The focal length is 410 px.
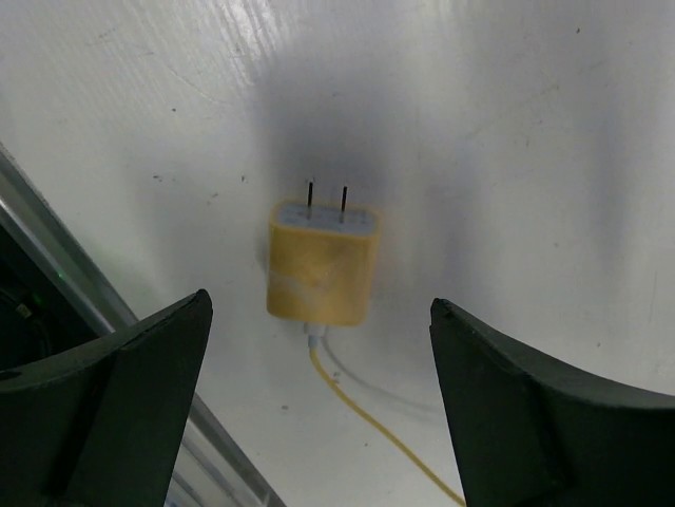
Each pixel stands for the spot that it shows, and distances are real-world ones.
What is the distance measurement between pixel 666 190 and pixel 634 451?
0.489 feet

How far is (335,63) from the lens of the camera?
0.471ft

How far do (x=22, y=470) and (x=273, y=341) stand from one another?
0.493 ft

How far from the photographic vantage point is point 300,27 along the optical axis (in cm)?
13.8

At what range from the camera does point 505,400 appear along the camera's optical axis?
8.3 cm

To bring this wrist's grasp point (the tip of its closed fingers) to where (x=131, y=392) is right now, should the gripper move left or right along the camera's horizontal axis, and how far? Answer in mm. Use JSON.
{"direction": "left", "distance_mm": 40}

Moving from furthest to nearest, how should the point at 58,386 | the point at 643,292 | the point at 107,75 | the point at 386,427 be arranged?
the point at 386,427 → the point at 643,292 → the point at 107,75 → the point at 58,386

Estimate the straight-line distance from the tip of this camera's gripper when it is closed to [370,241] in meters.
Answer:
0.030

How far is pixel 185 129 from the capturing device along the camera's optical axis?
0.520 feet

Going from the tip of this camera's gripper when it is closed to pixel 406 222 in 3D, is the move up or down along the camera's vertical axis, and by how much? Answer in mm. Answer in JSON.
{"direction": "up", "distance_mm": 32}

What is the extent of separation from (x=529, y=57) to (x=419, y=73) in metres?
0.037

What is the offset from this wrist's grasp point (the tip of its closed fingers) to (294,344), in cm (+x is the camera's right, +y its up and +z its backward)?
(-1.5, -2.8, -6.4)

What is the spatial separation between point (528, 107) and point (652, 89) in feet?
0.134

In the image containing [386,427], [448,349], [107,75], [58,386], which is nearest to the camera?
[58,386]

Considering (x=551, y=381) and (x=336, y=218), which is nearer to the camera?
(x=551, y=381)

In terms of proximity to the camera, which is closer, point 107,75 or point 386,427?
point 107,75

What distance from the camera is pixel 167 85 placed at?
0.151 meters

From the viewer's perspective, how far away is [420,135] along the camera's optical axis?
0.154m

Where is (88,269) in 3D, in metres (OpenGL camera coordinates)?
(-0.119, -0.007, -0.197)

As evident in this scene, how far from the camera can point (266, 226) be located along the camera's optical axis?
17.8 centimetres

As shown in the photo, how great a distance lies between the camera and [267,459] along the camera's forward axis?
267 millimetres

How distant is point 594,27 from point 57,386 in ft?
0.573

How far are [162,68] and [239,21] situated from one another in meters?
0.033

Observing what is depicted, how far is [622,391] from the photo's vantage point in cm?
7.0

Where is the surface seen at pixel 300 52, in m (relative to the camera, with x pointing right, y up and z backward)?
(-0.012, 0.071, -0.142)

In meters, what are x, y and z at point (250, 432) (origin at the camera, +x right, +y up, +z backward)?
(-0.053, -0.108, -0.253)

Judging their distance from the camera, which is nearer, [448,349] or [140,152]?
[448,349]
